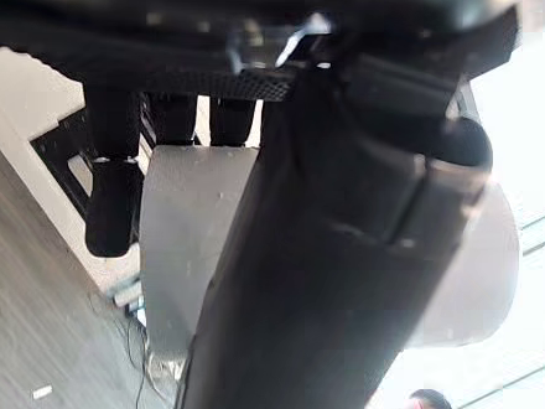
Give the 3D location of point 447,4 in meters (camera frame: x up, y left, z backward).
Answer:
(0.025, -0.021, -0.047)

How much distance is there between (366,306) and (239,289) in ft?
0.063

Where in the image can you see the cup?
(187, 246)

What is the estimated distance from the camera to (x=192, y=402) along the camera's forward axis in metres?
0.074

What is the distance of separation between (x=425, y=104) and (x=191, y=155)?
8.0cm

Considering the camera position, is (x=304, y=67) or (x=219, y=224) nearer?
(x=304, y=67)

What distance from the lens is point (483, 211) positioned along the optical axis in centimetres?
11.1

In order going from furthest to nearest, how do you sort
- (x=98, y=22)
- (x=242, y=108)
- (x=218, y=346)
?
(x=242, y=108), (x=218, y=346), (x=98, y=22)

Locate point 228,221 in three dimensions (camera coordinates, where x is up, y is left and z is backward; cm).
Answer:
(-0.5, 1.2, -10.1)

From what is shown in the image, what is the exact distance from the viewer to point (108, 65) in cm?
6.0

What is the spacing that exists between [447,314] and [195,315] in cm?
7.4

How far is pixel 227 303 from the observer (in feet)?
0.206

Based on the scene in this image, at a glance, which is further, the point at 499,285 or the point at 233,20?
the point at 499,285

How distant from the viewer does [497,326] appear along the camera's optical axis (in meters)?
0.117

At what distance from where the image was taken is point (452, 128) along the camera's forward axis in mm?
54

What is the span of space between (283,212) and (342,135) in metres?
0.013

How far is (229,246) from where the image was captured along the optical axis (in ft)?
0.218

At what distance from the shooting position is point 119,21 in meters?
0.046
